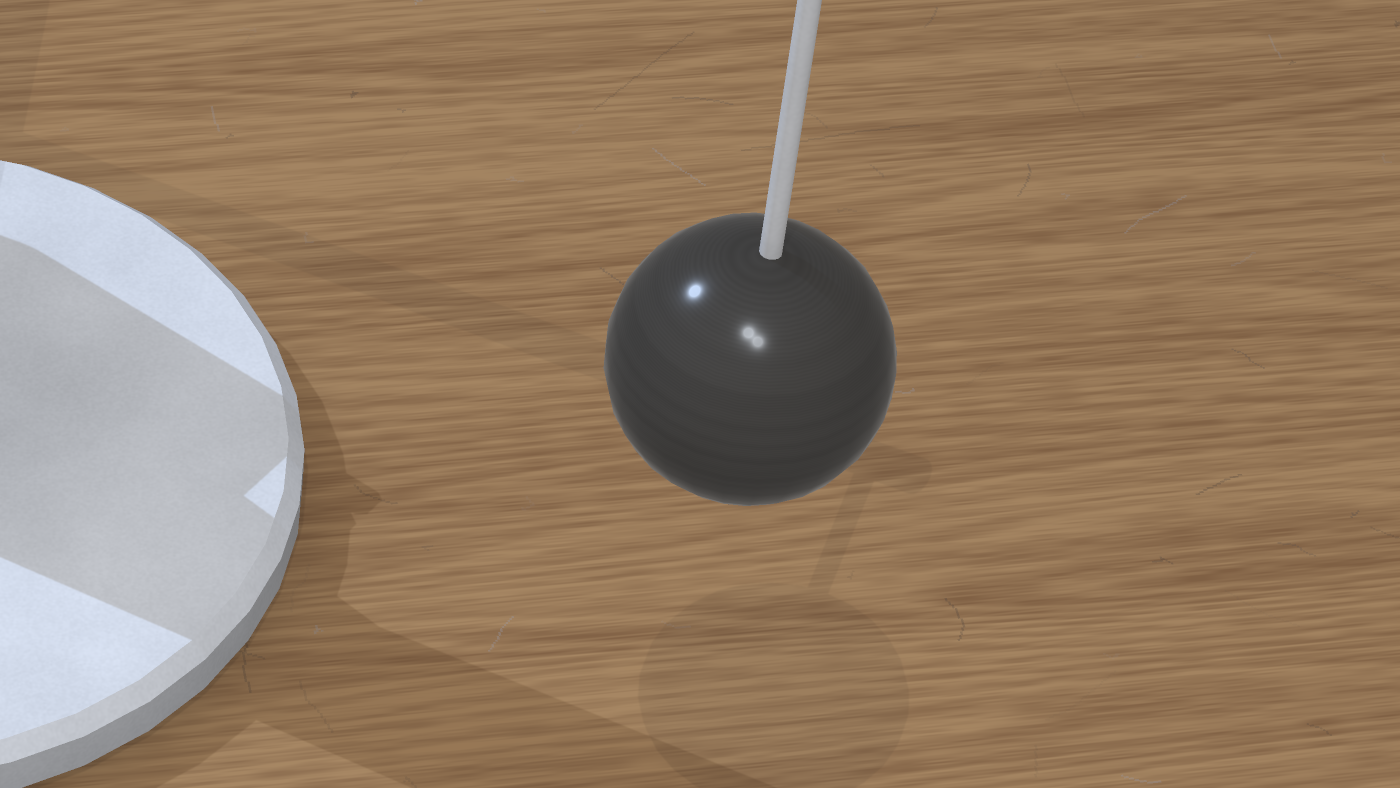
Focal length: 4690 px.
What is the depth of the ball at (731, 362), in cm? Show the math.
Physical size ≈ 4.2 cm
Edge pixels: (608, 390), (892, 327)
Size in the image = √((892 − 608)² + (390 − 327)²) = 291 px
Depth = focal length × physical size / size in the image = 4690 × 4.2 / 291 = 67.7 cm
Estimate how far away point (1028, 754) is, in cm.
84.4
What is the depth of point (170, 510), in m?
0.845
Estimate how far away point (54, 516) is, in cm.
84.1
